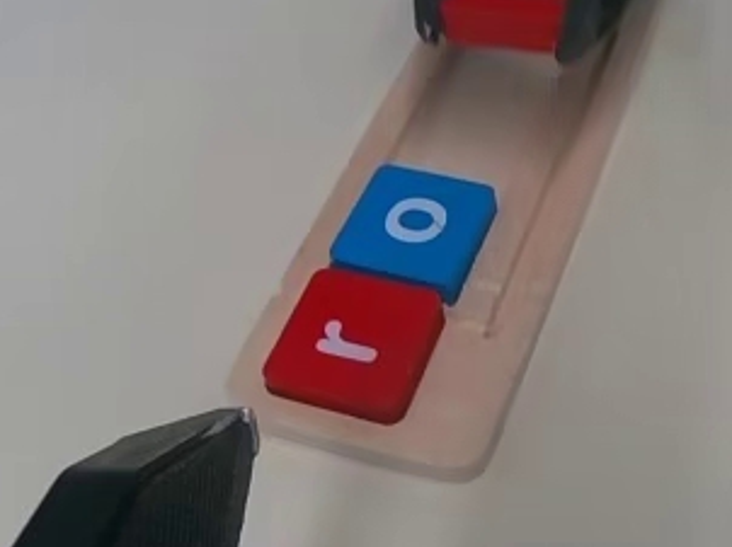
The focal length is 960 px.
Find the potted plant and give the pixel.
I can't find the potted plant in this picture.
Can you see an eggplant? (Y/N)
N.
